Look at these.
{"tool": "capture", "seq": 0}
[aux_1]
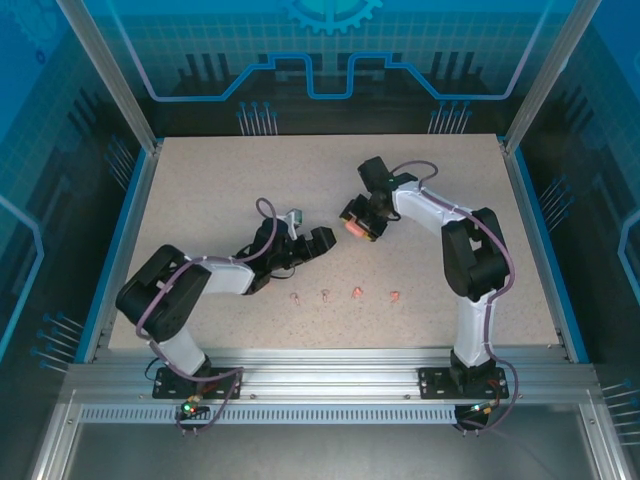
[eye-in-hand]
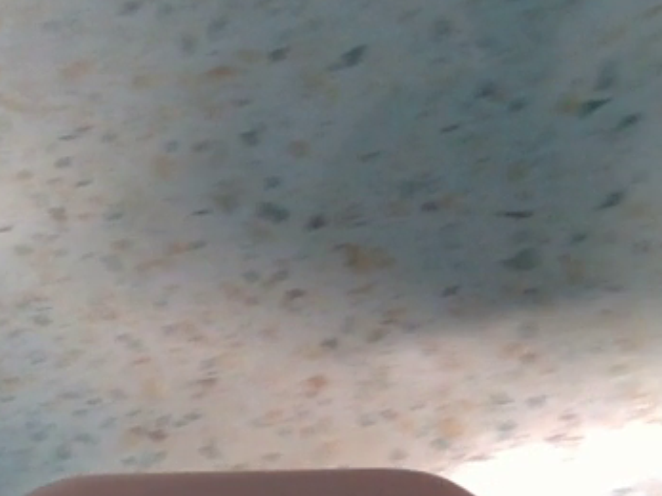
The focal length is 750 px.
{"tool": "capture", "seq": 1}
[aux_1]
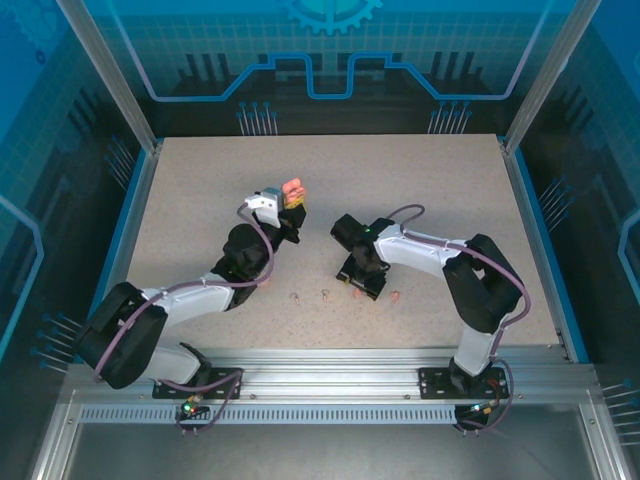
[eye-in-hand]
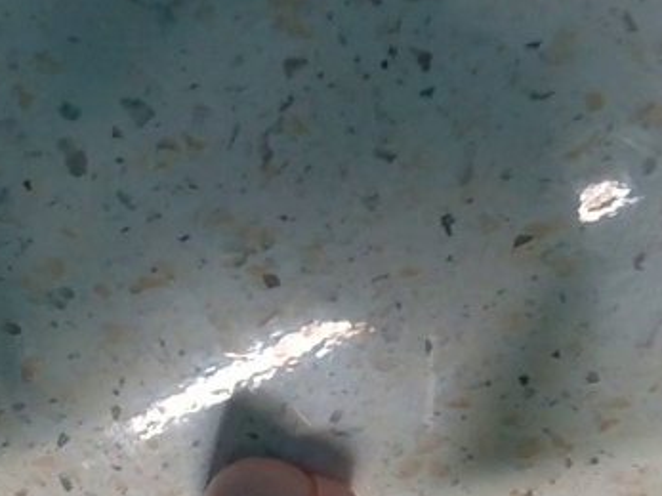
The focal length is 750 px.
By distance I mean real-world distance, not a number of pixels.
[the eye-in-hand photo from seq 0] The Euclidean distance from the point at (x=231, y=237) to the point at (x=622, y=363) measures 2.6 inches.
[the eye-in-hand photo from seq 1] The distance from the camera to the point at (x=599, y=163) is 3.4 inches.
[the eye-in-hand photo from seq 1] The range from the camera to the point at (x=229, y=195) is 3.4 inches.
